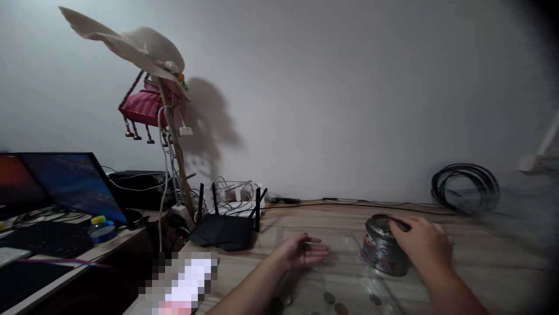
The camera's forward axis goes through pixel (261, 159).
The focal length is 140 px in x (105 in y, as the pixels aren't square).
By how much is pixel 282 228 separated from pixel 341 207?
0.344 meters

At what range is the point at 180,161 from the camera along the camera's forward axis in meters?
0.635

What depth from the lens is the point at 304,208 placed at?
0.659m

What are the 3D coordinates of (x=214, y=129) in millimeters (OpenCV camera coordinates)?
(-247, -204, 713)

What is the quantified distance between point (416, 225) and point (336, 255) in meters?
0.241

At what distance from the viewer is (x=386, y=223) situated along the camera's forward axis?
0.346 meters

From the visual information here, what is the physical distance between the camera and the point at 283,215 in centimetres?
61.3

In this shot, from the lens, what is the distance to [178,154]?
621 mm

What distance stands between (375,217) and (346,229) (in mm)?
184

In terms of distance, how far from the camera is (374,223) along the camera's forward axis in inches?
14.26

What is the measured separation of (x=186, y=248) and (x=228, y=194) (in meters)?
0.337

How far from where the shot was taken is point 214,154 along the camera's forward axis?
0.756 metres

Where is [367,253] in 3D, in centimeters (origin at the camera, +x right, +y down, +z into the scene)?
(29.9, 35.1, 38.6)

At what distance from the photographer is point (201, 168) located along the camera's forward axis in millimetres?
791

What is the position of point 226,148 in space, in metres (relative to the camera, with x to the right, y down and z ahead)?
(-0.191, -0.073, 0.746)

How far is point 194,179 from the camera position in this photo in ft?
2.634
